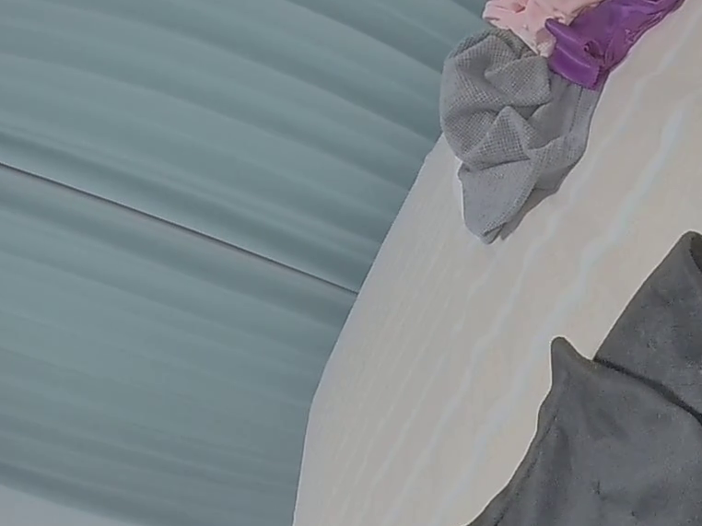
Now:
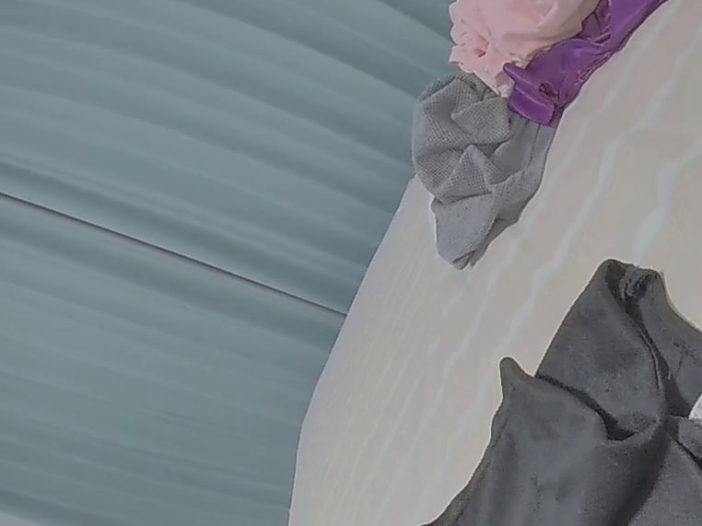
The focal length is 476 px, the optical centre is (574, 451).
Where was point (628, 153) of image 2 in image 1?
[699, 116]
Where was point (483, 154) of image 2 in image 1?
[520, 116]
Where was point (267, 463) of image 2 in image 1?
[275, 442]
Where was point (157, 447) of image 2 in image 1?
[163, 423]
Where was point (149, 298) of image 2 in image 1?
[157, 271]
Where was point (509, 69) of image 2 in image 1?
[552, 25]
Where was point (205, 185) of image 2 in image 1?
[216, 157]
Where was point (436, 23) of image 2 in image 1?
out of view
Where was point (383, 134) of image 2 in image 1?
[401, 107]
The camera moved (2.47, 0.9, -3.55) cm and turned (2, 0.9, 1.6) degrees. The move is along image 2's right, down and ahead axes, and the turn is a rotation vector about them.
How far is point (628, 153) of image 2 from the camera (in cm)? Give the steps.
In image 1: (699, 116)
Lens distortion: too large to triangulate
Depth ≈ 25.9 cm
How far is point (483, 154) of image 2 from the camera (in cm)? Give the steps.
In image 1: (520, 116)
Lens distortion: too large to triangulate
Depth ≈ 35.8 cm
